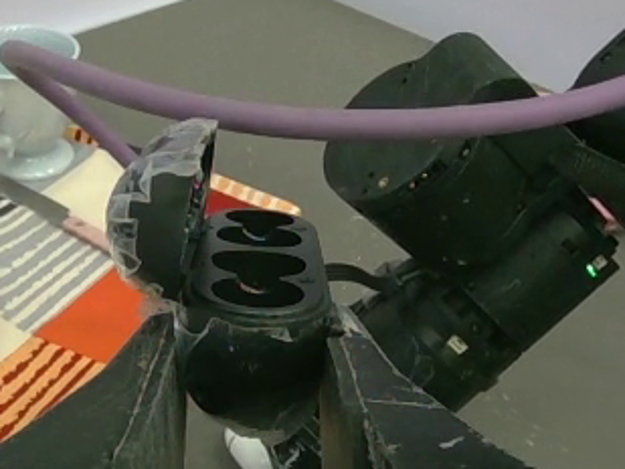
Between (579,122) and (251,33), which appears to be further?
(251,33)

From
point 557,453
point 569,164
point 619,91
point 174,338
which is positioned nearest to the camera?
point 174,338

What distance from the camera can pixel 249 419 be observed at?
126mm

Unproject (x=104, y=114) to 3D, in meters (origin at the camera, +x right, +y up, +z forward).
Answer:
(-0.184, 0.106, 0.684)

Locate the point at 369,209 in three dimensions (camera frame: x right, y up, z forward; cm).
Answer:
(1.8, 0.8, 25.9)

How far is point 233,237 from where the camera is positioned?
0.471ft

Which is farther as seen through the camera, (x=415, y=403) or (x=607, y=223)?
(x=607, y=223)

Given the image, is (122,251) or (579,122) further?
(579,122)

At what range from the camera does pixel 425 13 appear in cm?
96.0

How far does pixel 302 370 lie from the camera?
0.407ft

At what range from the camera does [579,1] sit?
83.9cm

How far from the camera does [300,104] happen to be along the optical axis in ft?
2.444

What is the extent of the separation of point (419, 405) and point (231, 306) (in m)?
0.035

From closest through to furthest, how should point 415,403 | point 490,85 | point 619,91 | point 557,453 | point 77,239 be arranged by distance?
1. point 415,403
2. point 619,91
3. point 490,85
4. point 557,453
5. point 77,239

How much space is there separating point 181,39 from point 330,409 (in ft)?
2.511

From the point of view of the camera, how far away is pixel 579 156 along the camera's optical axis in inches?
10.37

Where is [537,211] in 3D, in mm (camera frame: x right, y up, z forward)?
(77, 8, 279)

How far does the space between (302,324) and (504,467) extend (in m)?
0.049

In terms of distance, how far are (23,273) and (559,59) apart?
0.628 meters

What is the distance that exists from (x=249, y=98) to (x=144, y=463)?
0.675 metres

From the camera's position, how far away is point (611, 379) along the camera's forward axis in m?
0.513

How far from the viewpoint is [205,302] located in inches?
4.77

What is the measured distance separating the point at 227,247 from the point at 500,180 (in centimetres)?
14.9
